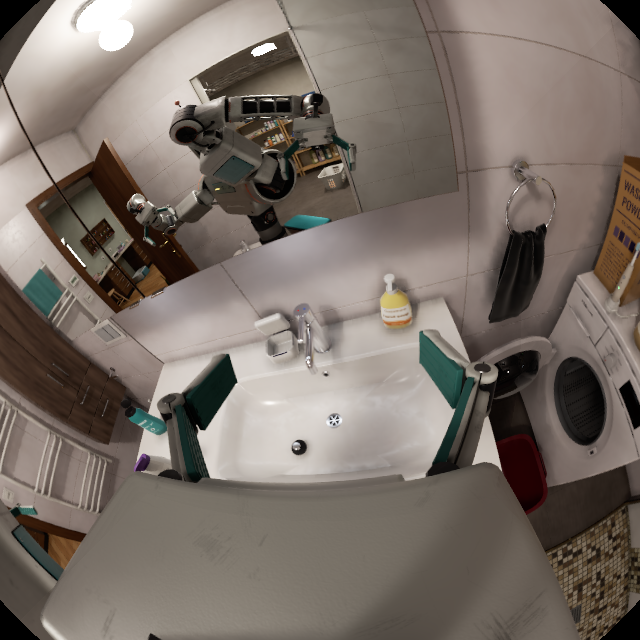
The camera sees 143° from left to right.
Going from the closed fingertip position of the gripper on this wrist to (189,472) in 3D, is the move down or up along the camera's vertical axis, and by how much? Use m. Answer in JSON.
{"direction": "down", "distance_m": 0.026}

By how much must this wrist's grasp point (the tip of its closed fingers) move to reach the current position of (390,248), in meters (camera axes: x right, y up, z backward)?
(0.161, 0.194, -0.394)

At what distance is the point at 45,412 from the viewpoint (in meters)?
0.908

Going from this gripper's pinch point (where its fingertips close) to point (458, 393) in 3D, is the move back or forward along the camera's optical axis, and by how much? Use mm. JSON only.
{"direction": "back", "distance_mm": 57}

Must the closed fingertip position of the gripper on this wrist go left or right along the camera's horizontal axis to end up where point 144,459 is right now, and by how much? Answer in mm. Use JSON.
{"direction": "left", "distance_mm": 403}

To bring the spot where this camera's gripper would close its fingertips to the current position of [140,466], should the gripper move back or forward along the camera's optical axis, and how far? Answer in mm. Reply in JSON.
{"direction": "forward", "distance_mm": 247}

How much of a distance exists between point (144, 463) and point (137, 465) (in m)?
0.022

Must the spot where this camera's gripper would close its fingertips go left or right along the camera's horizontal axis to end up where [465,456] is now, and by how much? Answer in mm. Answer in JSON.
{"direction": "right", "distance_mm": 47}

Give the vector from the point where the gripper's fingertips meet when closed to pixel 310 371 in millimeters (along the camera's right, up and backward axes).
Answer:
(-24, -88, -400)

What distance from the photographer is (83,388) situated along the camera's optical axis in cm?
115.3

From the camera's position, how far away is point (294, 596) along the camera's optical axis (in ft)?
0.075

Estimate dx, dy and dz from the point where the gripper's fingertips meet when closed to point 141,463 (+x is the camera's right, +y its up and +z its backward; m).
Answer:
(-0.409, -0.299, -0.249)

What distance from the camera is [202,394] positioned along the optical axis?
13.3 cm

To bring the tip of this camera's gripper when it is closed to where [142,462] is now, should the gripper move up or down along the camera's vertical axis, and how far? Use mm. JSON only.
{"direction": "down", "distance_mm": 297}

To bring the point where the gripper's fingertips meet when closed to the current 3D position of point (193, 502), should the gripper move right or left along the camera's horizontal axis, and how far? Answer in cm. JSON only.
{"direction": "left", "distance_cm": 3.0}

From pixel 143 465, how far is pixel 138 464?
2.0 centimetres

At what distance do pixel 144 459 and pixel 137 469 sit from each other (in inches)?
1.28

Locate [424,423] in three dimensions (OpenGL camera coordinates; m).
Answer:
(0.258, -0.256, -0.562)

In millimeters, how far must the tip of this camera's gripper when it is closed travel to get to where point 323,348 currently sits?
522

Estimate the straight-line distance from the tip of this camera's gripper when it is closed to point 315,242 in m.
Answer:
0.433
